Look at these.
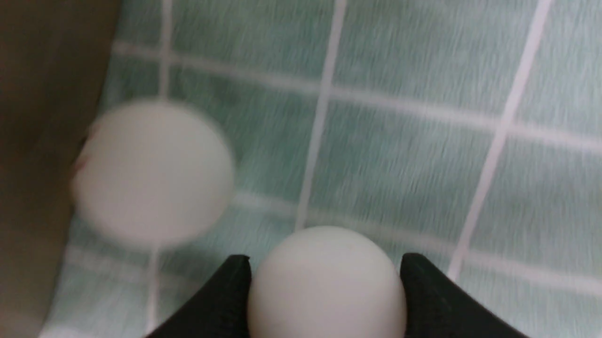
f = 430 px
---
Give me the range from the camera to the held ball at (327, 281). 97 millimetres
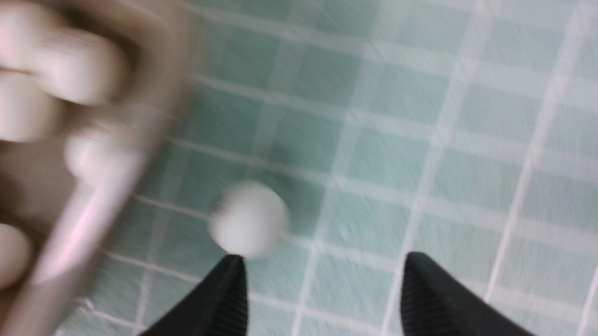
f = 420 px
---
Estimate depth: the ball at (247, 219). 192 millimetres
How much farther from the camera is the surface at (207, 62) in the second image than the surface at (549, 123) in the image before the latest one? 119 millimetres
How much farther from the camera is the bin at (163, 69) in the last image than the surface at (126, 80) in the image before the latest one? 105 millimetres
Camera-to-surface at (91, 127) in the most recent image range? 246 millimetres
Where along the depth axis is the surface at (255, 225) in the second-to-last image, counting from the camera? 137 millimetres
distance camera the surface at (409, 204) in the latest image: 215 millimetres
